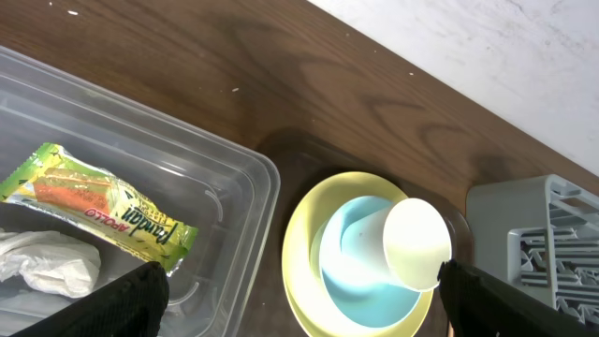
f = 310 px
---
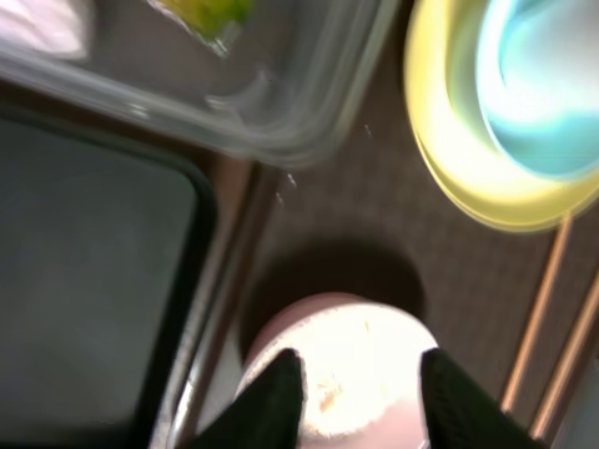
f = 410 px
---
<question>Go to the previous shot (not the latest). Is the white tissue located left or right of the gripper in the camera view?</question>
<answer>Left</answer>
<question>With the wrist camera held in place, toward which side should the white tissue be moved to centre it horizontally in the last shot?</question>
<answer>Right</answer>
